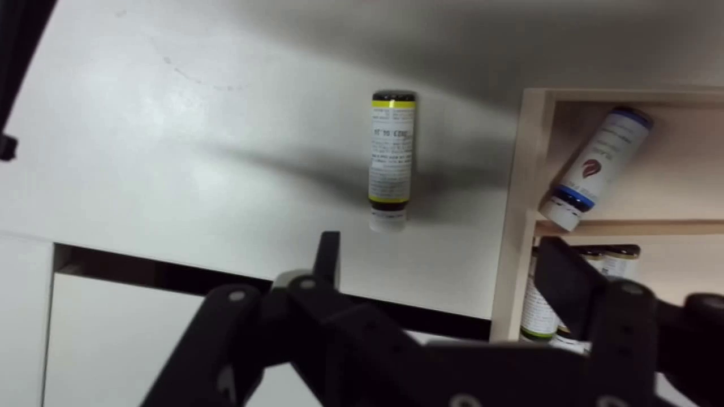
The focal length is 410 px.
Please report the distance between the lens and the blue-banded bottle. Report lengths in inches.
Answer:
9.5 in.
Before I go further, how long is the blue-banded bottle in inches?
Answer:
3.1 in.
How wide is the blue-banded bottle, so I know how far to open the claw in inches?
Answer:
1.0 in.
